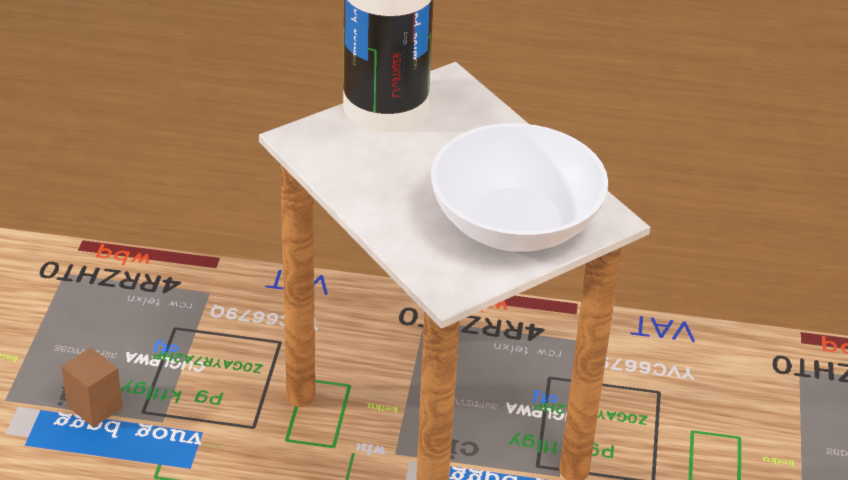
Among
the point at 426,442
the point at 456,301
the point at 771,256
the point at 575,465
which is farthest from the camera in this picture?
the point at 771,256

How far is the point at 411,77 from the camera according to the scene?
3.667 feet

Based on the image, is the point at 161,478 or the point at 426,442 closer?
the point at 426,442

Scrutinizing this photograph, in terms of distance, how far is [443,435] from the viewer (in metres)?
1.095

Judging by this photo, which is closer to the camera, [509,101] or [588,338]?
[588,338]

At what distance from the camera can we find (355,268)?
254.4 centimetres

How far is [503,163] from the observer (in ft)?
3.597

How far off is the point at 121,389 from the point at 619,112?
5.594ft

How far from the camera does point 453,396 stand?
1079 millimetres

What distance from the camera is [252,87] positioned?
2882mm

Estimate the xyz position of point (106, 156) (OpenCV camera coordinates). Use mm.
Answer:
(-509, -134, 2727)

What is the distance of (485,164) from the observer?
1.093m

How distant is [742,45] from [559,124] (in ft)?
1.386

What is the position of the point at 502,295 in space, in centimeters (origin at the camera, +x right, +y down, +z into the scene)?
(4.7, 3.3, 102.6)

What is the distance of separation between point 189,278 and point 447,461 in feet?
1.168

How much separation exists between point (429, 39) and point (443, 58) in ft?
6.104

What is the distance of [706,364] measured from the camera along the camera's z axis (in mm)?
1328
